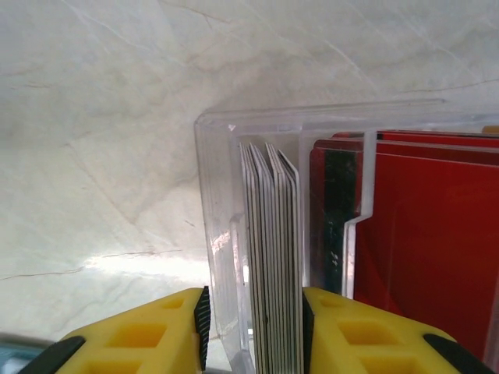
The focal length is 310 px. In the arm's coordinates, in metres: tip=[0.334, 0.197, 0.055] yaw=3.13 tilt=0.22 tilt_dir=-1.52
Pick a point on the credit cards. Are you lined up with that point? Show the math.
Credit cards: at (269, 249)
Going straight down, the gripper lands at: (251, 243)
Offset right in the picture ≈ 0.005 m
Offset up in the picture ≈ 0.021 m
Picture right, in the arm's axes = (cos(yaw), sin(yaw)) = (cos(3.13), sin(3.13)) = (-1.000, 0.012)
Picture up, in the arm's axes = (-sin(yaw), cos(yaw)) = (-0.012, -1.000)
Move = offset right * picture right + offset up * picture up = 0.005 * (-1.000, 0.012) + 0.021 * (-0.012, -1.000) = (-0.005, -0.021) m
New position = tip + move = (0.334, 0.197) + (-0.005, -0.021) = (0.329, 0.176) m
Length of the move = sqrt((-0.005)^2 + (-0.021)^2) = 0.022 m
Lined up (within 0.02 m)? 0.022 >= 0.02, so no
